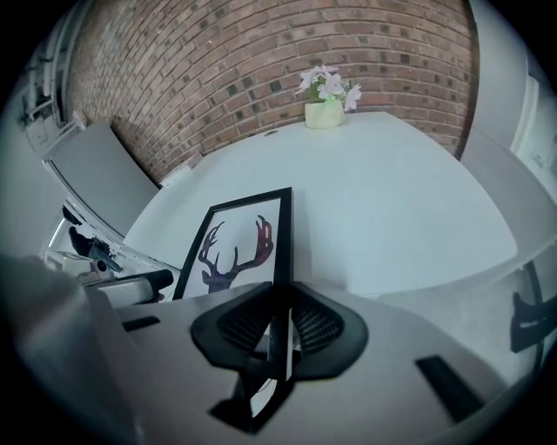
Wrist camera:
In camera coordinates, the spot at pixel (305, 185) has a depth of 206 mm.
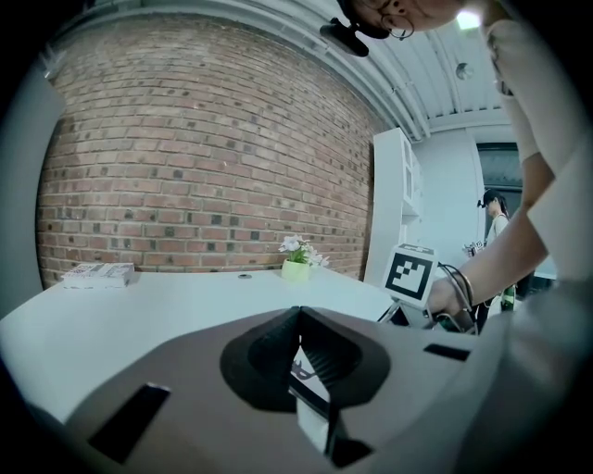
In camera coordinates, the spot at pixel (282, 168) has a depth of 687 mm.
